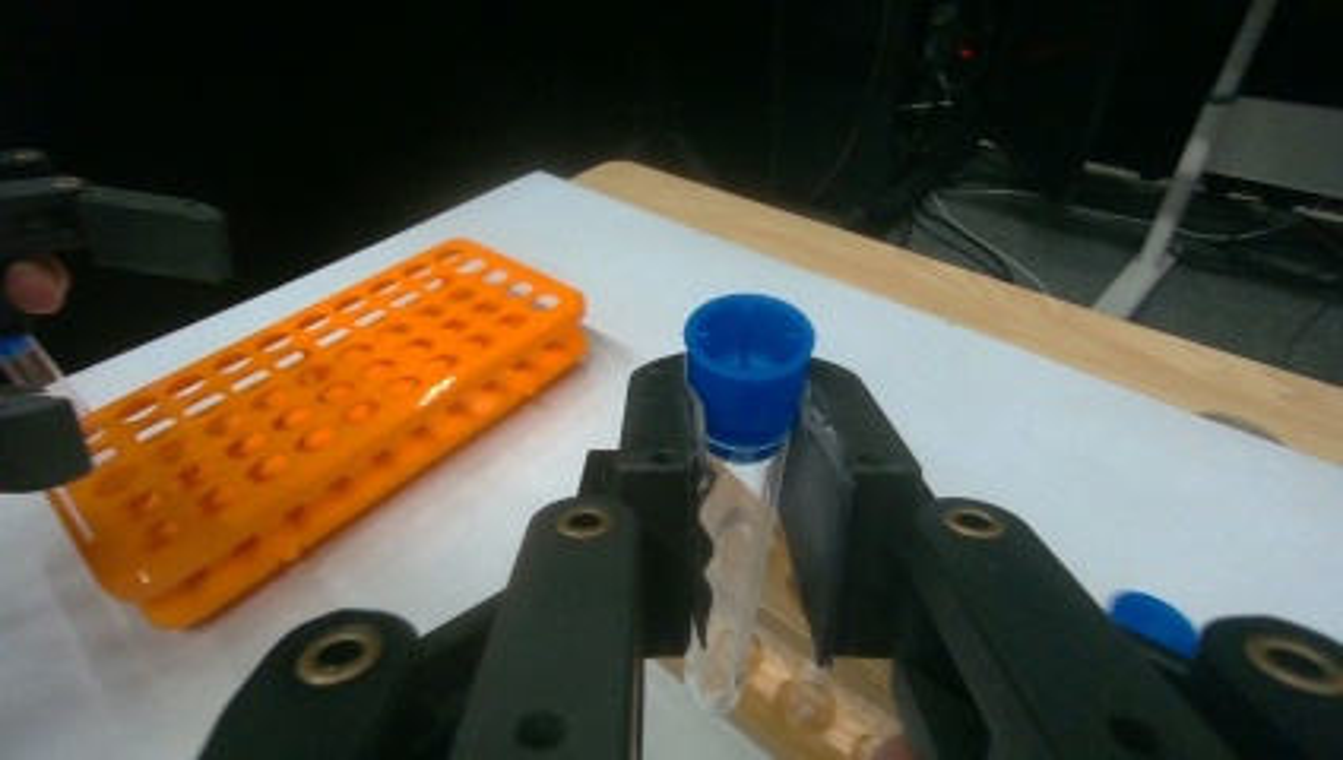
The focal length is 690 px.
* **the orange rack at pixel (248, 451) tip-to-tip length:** 23.8 cm
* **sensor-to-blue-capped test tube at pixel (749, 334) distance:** 8.1 cm
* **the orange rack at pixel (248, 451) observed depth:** 31.0 cm
